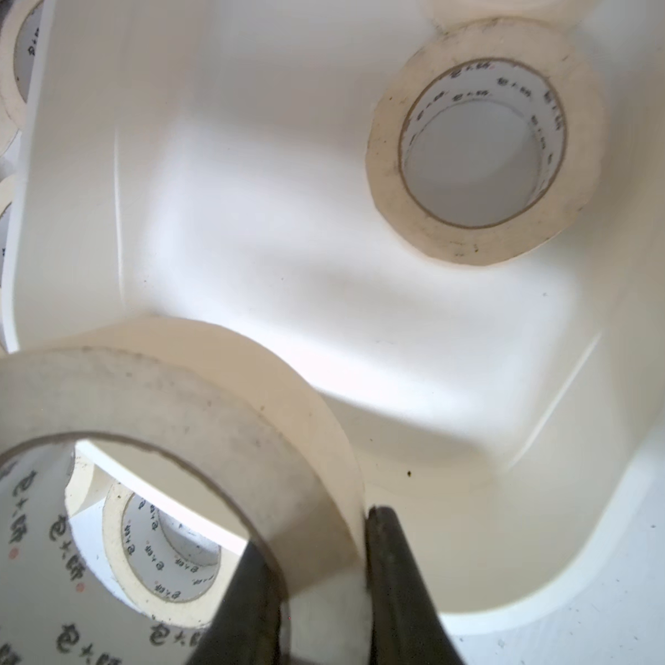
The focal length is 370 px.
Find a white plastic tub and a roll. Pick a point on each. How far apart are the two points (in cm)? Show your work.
White plastic tub: at (510, 382), depth ≈ 22.4 cm
Roll: at (488, 132), depth ≈ 22.3 cm
Difference across the image ≈ 14.0 cm
Depth difference = 22.4 - 22.3 = 0.1 cm
Total distance = √(difference across the image² + depth difference²) = √(14.0² + 0.1²) = 14.0 cm
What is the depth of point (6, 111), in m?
0.296
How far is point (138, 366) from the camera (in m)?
0.066
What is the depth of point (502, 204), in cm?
22.3
